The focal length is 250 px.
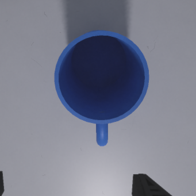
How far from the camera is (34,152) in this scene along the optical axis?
0.309 m

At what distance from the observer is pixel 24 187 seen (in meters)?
0.322

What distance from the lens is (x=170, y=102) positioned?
0.967 feet

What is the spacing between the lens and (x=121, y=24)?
0.271 metres

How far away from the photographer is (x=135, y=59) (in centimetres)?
20.3

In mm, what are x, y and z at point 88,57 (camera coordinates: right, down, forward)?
(-11, -45, 275)

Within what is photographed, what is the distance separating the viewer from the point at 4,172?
0.316 metres

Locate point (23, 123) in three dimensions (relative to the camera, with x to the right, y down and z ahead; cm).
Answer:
(-8.9, 3.1, 29.9)

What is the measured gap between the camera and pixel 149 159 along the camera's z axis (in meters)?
0.314

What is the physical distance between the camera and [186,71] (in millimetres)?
285

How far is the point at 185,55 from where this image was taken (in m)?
0.281

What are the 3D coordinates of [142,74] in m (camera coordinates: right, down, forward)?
(0.032, -0.017, 0.181)
